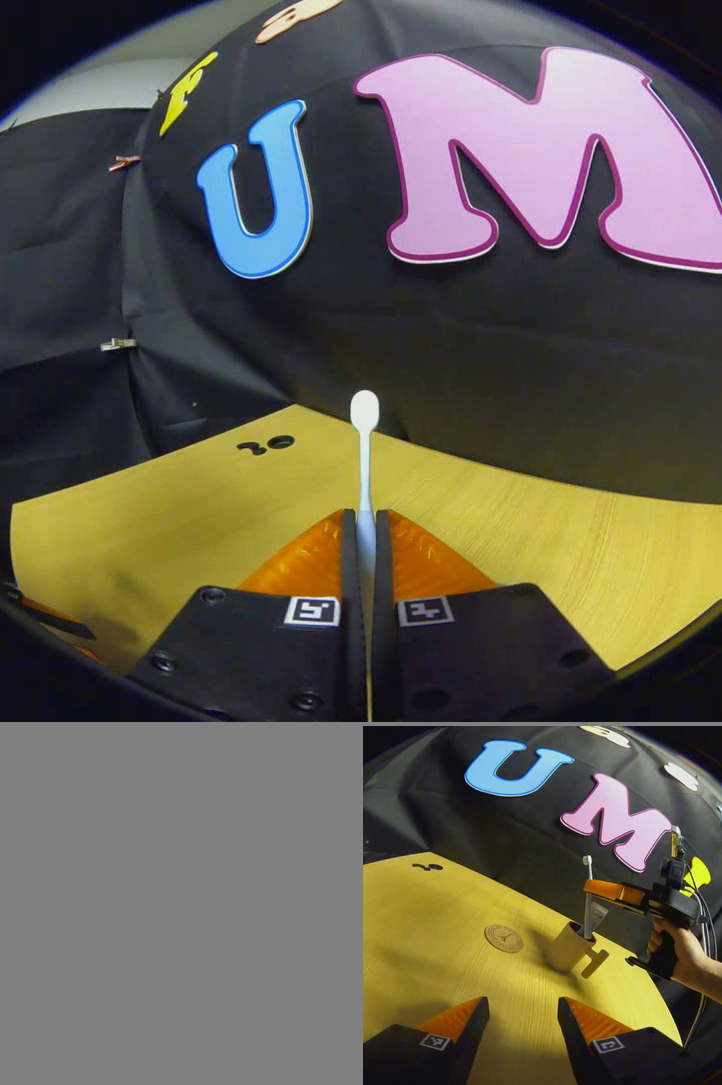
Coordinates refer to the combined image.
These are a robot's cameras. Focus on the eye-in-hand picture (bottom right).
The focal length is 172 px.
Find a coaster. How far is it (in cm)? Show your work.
Location: (504, 939)
Edges: (485, 929), (522, 947)
Span in the image = √((522 - 485)² + (947 - 929)²) = 41 px
Real span ≈ 9.2 cm
Depth = focal length · real span / span in the image = 172 · 9.2 / 41 = 38.6 cm
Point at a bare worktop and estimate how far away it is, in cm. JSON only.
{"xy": [387, 940], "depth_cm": 19.7}
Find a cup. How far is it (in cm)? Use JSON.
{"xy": [569, 954], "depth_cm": 34.0}
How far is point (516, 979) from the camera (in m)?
0.278
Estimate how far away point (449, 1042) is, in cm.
6.5
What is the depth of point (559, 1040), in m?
0.194
